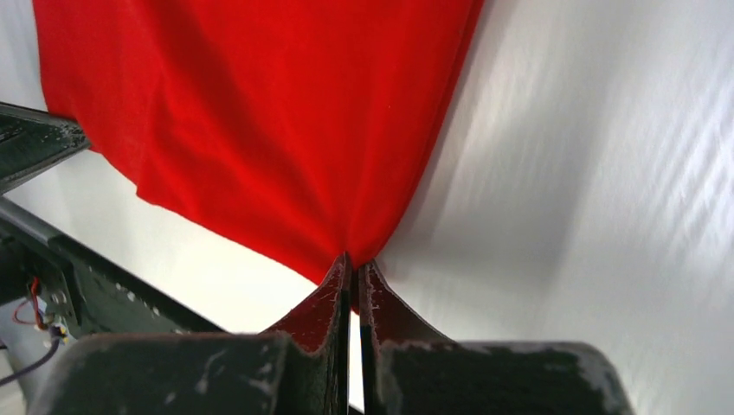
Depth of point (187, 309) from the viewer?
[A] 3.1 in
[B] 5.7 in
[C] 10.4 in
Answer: [C] 10.4 in
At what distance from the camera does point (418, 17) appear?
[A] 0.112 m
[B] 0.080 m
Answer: [A] 0.112 m
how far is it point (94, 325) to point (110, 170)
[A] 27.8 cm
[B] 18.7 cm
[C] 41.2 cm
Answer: [B] 18.7 cm
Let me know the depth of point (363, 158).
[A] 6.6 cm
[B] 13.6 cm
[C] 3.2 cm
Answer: [B] 13.6 cm
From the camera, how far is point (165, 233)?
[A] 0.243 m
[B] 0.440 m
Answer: [A] 0.243 m
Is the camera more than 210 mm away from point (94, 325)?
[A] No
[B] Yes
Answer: [B] Yes
